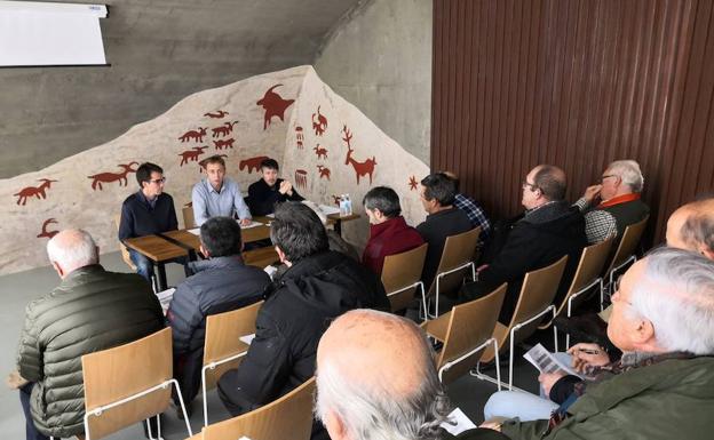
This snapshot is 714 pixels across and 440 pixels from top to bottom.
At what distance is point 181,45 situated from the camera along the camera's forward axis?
4758 mm

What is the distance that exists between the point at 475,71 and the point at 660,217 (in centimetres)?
191

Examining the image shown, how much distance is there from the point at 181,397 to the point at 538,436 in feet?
5.06

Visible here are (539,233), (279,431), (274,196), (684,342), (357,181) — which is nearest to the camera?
(684,342)

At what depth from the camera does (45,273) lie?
506 cm

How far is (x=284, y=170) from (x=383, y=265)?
4196mm

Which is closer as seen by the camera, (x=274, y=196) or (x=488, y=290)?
(x=488, y=290)

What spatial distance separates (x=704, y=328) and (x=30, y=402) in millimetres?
2548

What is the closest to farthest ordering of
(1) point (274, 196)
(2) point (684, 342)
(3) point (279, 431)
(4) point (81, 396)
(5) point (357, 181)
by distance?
(2) point (684, 342)
(3) point (279, 431)
(4) point (81, 396)
(1) point (274, 196)
(5) point (357, 181)

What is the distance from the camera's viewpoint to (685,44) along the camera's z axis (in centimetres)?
319

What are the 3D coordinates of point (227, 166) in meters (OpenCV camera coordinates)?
(-1.65, -0.68, 6.28)

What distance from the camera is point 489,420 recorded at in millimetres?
1828

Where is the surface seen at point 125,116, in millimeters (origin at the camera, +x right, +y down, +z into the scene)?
(-2411, -1084, 5141)

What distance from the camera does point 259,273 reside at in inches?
95.3

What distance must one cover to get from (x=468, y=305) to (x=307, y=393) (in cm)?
83

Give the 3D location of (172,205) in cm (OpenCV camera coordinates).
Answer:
(-159, -13, 425)

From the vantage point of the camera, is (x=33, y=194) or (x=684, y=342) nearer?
(x=684, y=342)

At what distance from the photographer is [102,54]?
4191 millimetres

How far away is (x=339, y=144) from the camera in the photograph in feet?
19.2

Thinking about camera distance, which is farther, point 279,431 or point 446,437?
point 279,431

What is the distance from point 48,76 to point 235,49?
176cm

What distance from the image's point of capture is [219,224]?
2445mm

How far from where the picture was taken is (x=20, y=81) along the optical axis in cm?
420
